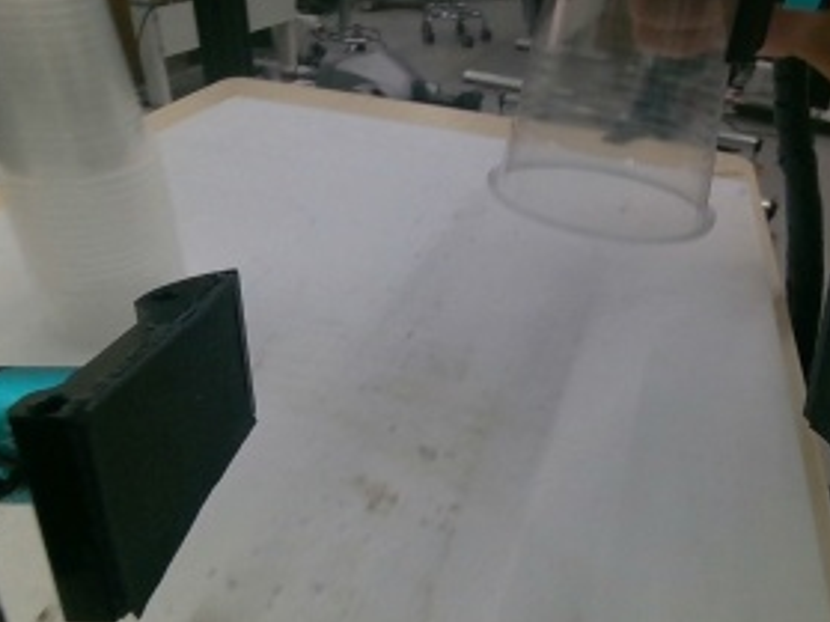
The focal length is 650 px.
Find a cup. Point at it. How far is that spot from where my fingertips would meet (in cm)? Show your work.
Where the fingertips would meet: pixel (528, 330), depth ≈ 11.2 cm
Cup: pixel (638, 123), depth ≈ 16.5 cm
Ahead = object depth - fingertip depth = 16.5 - 11.2 = 5.3 cm
Right of the fingertips ≈ 3.3 cm
Down from the fingertips ≈ -5.0 cm
Straight-line distance = √(ahead² + right² + down²) = √(5.3² + 3.3² + (-5.0)²) = 8.0 cm
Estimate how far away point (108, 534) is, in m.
0.065
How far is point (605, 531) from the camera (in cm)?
25.4
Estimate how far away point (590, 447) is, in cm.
29.1
